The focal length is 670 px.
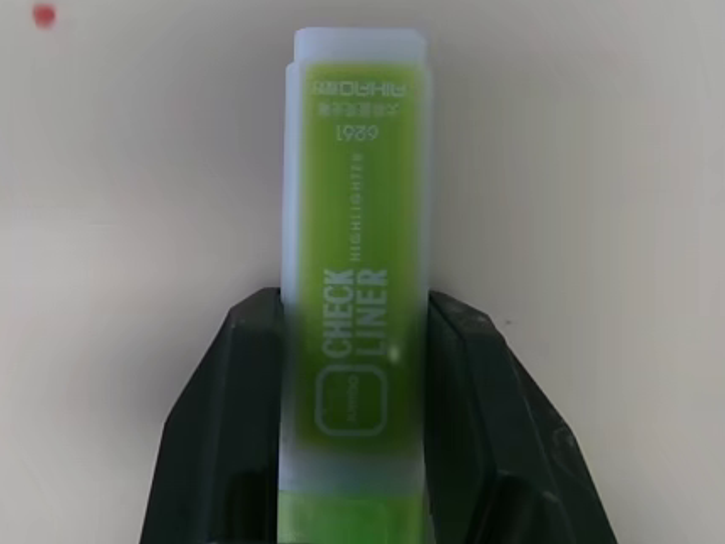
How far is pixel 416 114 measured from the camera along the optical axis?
0.11 m

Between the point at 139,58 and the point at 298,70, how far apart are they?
3.5 centimetres

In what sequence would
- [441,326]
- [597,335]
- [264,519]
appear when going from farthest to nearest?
[597,335] > [441,326] > [264,519]

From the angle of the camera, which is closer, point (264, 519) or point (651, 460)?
point (264, 519)

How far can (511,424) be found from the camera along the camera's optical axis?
0.08 meters

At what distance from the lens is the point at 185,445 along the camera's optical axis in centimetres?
7.8

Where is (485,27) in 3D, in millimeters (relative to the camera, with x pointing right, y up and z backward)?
(22, 45, -125)

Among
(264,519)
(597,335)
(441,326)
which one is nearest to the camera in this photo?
(264,519)

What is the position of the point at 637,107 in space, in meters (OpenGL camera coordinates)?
(0.050, 0.030, -0.127)

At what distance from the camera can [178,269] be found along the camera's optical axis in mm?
124

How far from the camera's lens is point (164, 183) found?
0.12m

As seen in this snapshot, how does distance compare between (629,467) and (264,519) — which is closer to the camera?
(264,519)

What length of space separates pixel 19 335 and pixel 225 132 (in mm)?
56

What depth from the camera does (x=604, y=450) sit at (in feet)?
0.42

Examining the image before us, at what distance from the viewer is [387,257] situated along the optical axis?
0.11m

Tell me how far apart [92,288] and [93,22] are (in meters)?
0.05

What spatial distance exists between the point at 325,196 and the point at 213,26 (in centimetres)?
4.3

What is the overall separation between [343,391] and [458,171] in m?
0.05

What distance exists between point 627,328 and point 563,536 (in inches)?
2.57

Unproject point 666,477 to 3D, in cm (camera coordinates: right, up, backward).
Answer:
(5.6, -3.8, -12.7)

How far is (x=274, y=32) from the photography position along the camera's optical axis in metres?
0.12

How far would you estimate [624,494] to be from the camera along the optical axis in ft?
0.42

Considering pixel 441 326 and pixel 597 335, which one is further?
pixel 597 335
